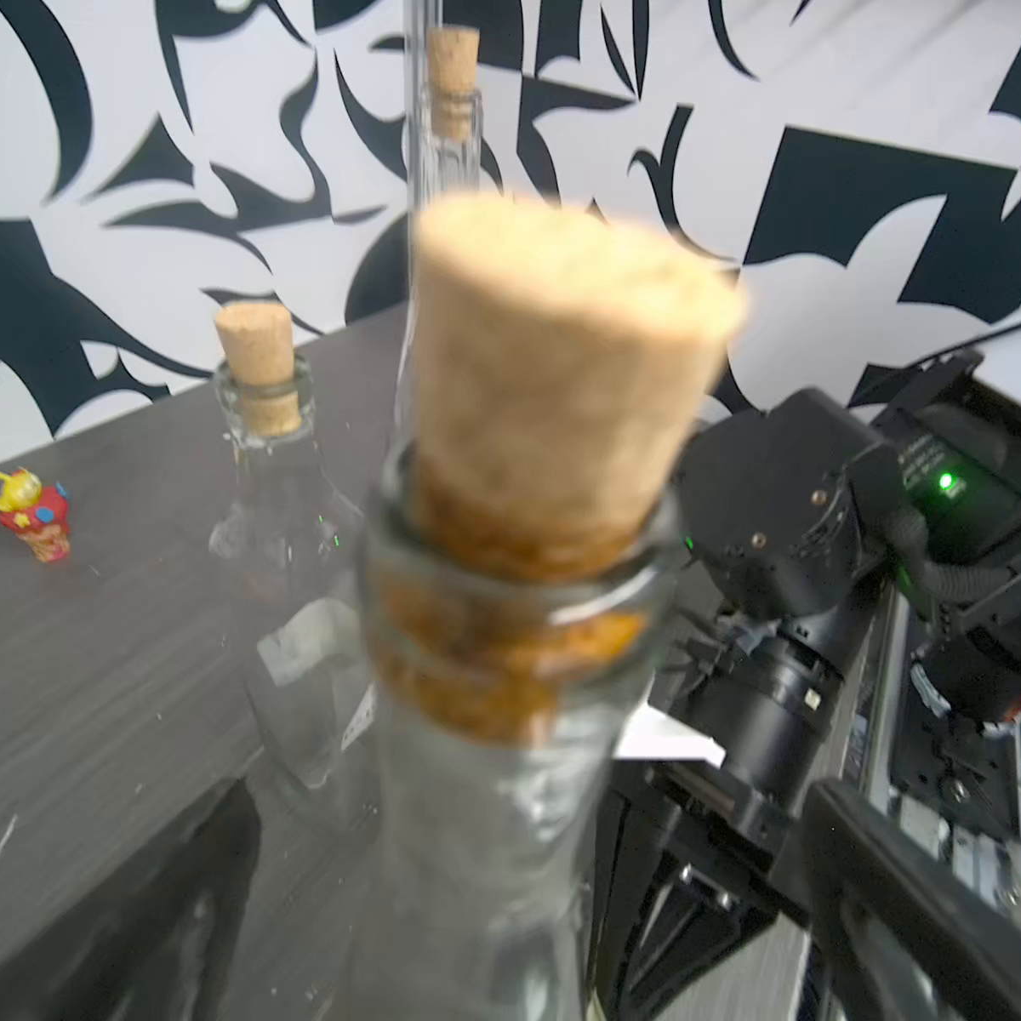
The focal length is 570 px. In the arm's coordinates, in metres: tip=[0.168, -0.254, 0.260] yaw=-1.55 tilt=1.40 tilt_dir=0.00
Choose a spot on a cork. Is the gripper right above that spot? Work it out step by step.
Cork: at (255, 324)
Going straight down, the gripper lands: below the picture
Gap right in the picture ~ -0.082 m
Gap up in the picture ~ 0.121 m
Picture right, in the arm's axes = (cos(yaw), sin(yaw)) = (cos(-1.55), sin(-1.55)) = (0.021, -1.000)
Picture up, in the arm's axes = (-sin(yaw), cos(yaw)) = (1.000, 0.021)
Move = gap right * picture right + gap up * picture up = -0.082 * (0.021, -1.000) + 0.121 * (1.000, 0.021) = (0.119, 0.085) m
New position = tip + move = (0.168, -0.254) + (0.119, 0.085) = (0.287, -0.169) m
Length of the move = sqrt(0.119**2 + 0.085**2) = 0.146 m
Lined up (within 0.02 m)? 0.146 >= 0.02, so no
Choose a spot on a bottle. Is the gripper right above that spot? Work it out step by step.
Bottle: at (283, 540)
Going straight down, the gripper lands: below the picture
Gap right in the picture ~ -0.082 m
Gap up in the picture ~ 0.112 m
Picture right, in the arm's axes = (cos(yaw), sin(yaw)) = (cos(-1.55), sin(-1.55)) = (0.021, -1.000)
Picture up, in the arm's axes = (-sin(yaw), cos(yaw)) = (1.000, 0.021)
Move = gap right * picture right + gap up * picture up = -0.082 * (0.021, -1.000) + 0.112 * (1.000, 0.021) = (0.110, 0.084) m
New position = tip + move = (0.168, -0.254) + (0.110, 0.084) = (0.278, -0.170) m
Length of the move = sqrt(0.110**2 + 0.084**2) = 0.138 m
Lined up (within 0.02 m)? 0.138 >= 0.02, so no
